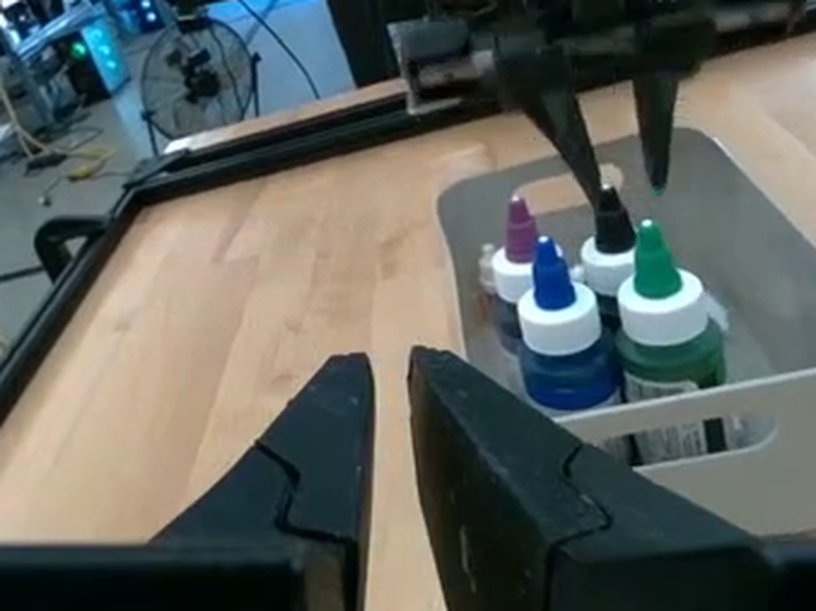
How far must the arm move sideways so the gripper is aligned with the food coloring bottles seen at (566, 327)? Reply in plain English.
Should be 3.0 in to the right.
Please estimate how far the food coloring bottles seen at (566, 327) lies ahead of the gripper tips along its pointing axis. Reply in plain English.
5.6 in along the approach axis.
